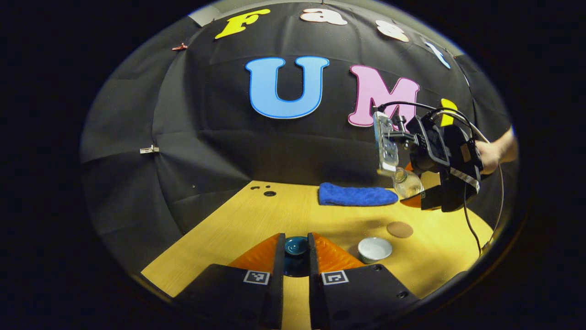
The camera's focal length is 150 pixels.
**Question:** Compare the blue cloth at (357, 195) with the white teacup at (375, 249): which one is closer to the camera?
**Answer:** The white teacup.

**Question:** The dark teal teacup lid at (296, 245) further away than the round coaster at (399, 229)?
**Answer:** No.

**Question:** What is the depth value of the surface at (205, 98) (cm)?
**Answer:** Roughly 51.7 cm.

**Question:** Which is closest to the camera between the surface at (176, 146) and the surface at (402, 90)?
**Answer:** The surface at (402, 90).

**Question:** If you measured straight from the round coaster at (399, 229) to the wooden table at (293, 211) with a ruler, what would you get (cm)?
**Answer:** Roughly 36.1 cm.

